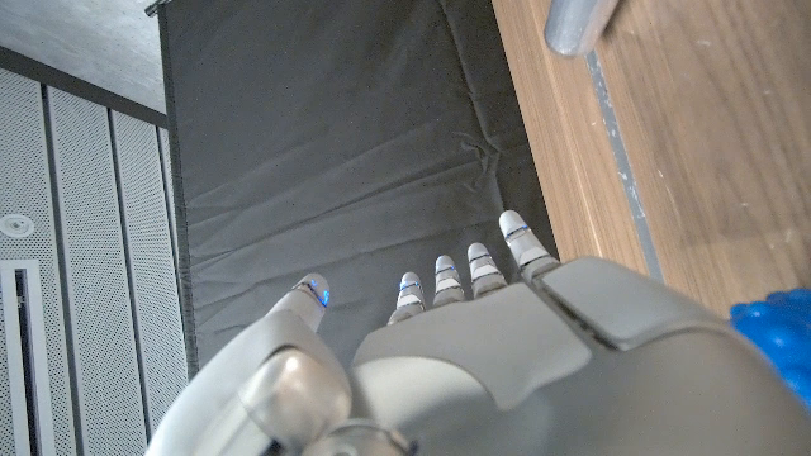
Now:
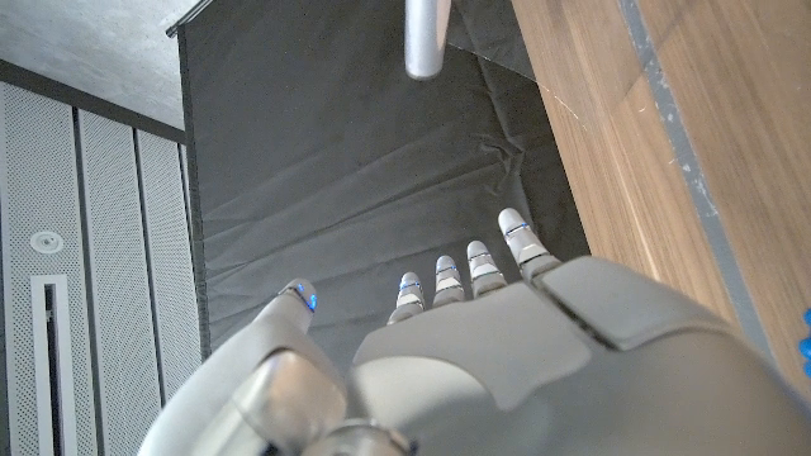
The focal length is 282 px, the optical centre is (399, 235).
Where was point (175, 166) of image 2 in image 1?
[154, 150]
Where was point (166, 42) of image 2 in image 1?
[145, 20]
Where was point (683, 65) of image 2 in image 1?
[622, 90]
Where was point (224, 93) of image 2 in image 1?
[209, 78]
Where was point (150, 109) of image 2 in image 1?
[125, 89]
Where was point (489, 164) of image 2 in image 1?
[468, 161]
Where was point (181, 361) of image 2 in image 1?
[163, 351]
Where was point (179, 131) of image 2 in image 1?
[158, 113]
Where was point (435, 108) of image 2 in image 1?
[419, 105]
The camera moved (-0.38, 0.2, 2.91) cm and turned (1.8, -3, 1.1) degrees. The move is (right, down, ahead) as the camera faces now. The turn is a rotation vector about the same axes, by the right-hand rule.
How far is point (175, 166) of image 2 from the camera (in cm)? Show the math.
Same point in image 1: (154, 150)
Lens distortion: small
Without the rotation = (154, 150) rotated by (-1.8, 3, -1.1) degrees = (179, 167)
Parallax in x = 179 - 175 = 4 px, too small to triangulate
Depth by eye ~ 146.4 cm
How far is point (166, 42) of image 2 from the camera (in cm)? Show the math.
Same point in image 1: (145, 20)
Lens distortion: small, but non-square pixels can throw off triangulation
Depth by eye ~ 108.8 cm
